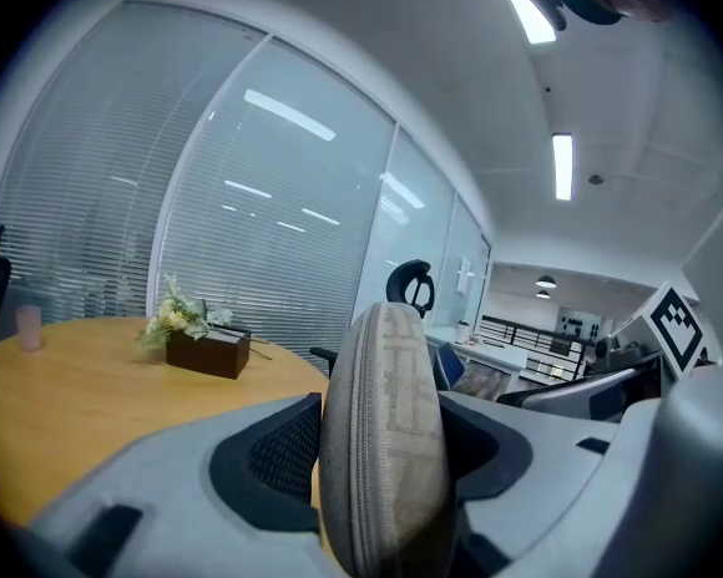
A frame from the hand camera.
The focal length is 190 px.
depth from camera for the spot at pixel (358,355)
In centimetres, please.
Maybe 8.2 cm.
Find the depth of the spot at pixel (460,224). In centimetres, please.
The depth is 209.5 cm.
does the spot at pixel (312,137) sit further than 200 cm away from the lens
no
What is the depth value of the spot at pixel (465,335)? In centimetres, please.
Depth: 134.6 cm.
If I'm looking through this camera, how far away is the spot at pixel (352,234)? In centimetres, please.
It's about 113.9 cm away.
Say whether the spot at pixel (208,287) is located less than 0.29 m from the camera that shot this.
no
